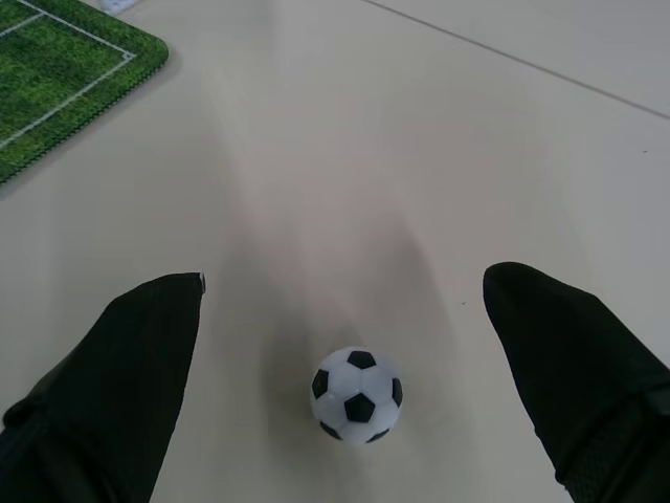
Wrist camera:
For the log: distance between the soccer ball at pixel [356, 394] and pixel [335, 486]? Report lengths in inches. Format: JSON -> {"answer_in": 1}
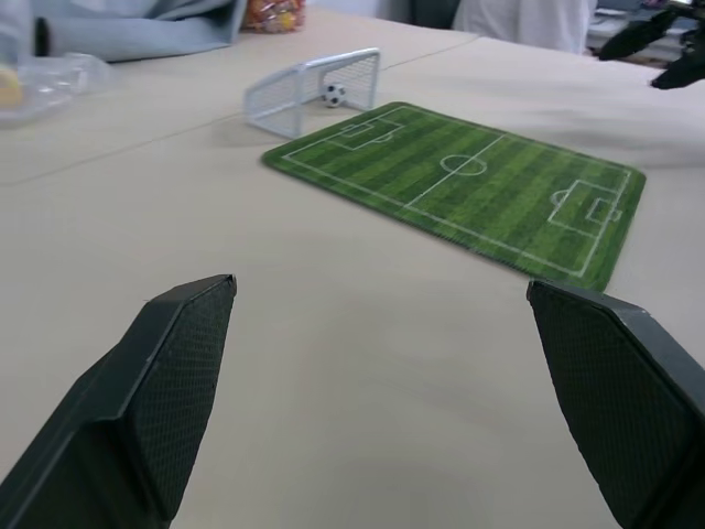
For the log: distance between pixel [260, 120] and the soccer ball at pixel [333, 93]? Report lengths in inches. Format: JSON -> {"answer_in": 3}
